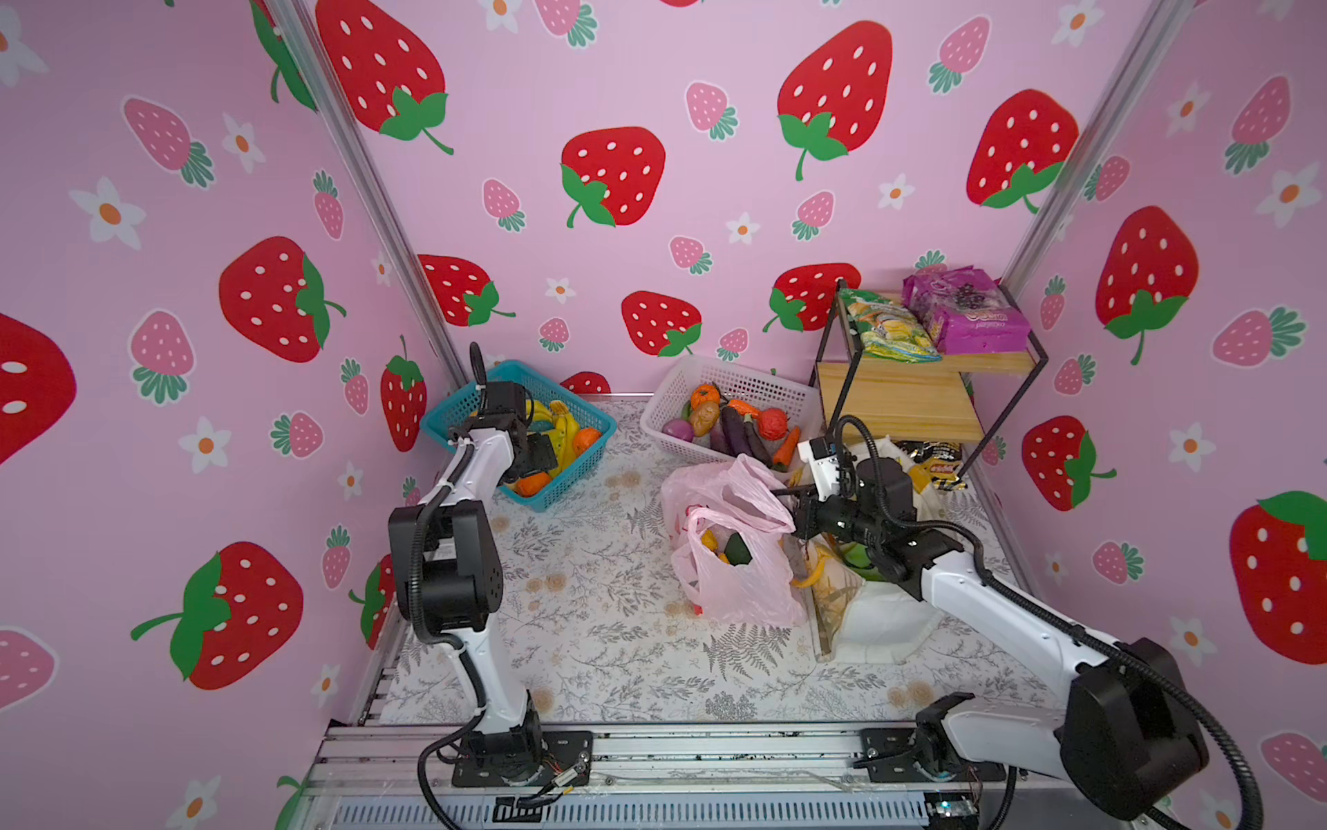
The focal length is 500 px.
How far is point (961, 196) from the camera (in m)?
0.92
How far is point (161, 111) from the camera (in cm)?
53.8
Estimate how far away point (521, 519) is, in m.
1.03
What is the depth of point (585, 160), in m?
0.86
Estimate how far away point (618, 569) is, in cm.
95.4
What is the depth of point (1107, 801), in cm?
42.6
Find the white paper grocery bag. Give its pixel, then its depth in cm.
(885, 623), 76.2 cm
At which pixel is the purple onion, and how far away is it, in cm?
(681, 429), 110.7 cm
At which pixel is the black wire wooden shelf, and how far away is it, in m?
(858, 394), 0.864 m
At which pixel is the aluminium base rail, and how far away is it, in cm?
(367, 777), 74.7 cm
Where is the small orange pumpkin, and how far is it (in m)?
(703, 393), 1.177 m
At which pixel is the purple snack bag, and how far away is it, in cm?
(966, 310), 79.6 cm
